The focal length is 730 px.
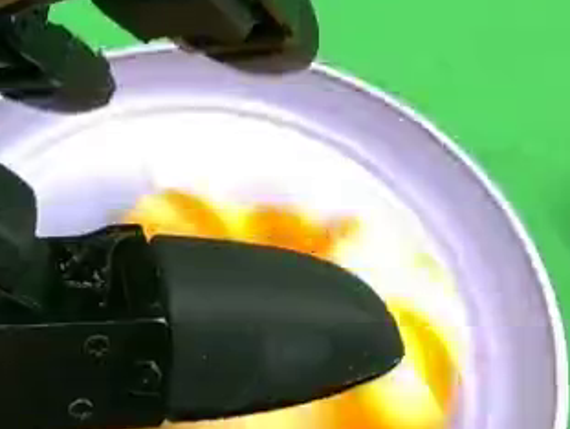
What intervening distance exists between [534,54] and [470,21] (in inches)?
1.29

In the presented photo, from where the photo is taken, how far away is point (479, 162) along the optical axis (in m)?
0.29

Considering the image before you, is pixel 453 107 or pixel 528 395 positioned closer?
pixel 528 395

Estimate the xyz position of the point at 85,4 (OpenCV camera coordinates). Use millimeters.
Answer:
(-93, -98, 322)

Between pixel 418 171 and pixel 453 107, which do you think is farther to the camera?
pixel 453 107

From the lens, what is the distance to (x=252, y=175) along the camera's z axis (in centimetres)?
25.8

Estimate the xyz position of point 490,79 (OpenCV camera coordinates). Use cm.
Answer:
(8.7, -5.9, 32.4)

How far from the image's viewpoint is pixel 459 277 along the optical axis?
0.797 ft

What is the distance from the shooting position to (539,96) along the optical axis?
0.32 metres

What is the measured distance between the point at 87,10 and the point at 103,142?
96 mm

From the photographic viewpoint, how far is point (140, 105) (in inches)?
10.39

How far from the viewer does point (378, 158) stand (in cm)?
26.5

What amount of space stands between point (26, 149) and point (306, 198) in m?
0.10

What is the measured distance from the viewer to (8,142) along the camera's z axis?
0.781ft

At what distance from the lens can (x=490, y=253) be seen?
9.46 inches

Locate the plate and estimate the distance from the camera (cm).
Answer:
(514, 259), 23.4 cm
